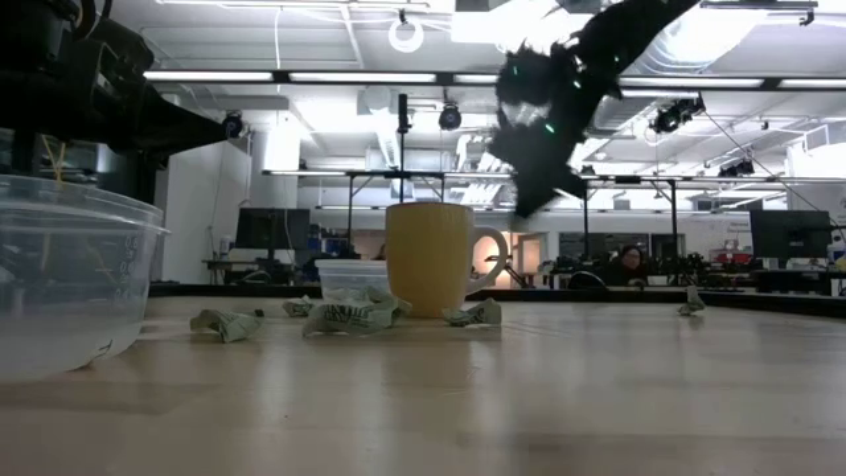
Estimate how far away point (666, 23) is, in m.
0.509
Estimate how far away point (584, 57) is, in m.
0.518
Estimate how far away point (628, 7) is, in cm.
49.6
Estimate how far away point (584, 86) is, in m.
0.517
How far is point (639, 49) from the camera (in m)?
0.523
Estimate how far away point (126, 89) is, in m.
0.374
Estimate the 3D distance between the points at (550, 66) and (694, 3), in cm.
16.8
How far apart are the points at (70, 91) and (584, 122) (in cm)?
50.7
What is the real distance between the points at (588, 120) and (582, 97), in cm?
3.2
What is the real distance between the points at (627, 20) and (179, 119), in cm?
48.9
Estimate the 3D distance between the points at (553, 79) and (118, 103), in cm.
47.3
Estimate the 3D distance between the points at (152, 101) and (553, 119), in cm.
43.2
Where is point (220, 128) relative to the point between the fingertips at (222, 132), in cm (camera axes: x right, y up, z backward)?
0.2, 0.1, 1.1
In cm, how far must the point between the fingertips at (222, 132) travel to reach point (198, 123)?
2.4
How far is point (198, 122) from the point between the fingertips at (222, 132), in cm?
2.4
